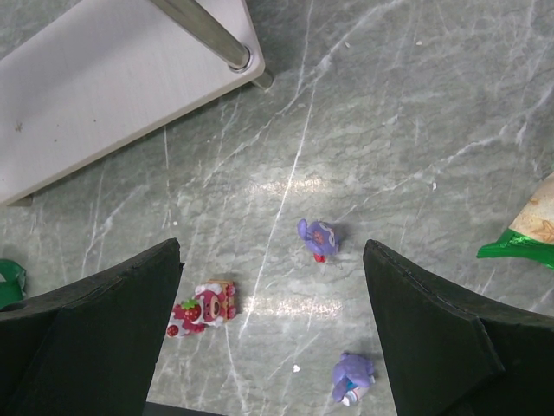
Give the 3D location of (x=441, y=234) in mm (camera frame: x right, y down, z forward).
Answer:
(166, 29, 354)

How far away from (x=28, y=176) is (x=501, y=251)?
585 millimetres

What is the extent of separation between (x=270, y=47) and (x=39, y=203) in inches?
18.12

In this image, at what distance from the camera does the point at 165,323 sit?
0.434ft

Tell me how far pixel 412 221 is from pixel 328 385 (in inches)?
8.40

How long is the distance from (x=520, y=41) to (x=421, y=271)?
1.133 feet

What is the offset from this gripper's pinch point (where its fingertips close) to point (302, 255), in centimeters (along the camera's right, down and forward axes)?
(2.8, 4.0, 25.7)

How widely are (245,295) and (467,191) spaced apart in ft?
0.925

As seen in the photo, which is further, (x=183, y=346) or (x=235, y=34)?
(x=183, y=346)

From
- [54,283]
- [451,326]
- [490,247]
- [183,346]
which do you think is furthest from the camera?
[54,283]

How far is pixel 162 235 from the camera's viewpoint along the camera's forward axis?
477 millimetres

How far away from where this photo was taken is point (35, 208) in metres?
0.568

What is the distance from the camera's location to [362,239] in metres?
0.382

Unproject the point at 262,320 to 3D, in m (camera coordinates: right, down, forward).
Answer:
(-0.026, 0.142, 0.424)

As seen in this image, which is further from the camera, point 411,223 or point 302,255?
point 302,255

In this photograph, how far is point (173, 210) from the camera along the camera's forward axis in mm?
470

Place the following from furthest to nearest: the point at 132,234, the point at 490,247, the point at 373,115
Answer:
the point at 132,234 > the point at 373,115 > the point at 490,247

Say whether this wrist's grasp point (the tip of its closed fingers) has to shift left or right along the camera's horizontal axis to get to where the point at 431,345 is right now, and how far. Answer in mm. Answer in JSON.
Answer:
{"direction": "right", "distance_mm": 41}

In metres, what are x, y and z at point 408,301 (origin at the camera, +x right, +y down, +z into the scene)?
(0.035, 0.027, 0.096)

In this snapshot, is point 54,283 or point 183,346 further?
point 54,283

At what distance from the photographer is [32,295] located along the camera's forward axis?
57.1 centimetres

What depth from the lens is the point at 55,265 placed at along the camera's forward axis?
55.1cm

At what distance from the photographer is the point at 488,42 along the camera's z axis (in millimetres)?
338

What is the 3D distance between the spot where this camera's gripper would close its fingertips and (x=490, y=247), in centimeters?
23.4

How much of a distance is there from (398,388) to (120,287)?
0.294 feet

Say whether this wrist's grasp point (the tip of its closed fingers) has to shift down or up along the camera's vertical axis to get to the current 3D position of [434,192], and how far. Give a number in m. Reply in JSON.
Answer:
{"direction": "up", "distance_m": 0.032}

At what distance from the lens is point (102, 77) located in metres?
0.428
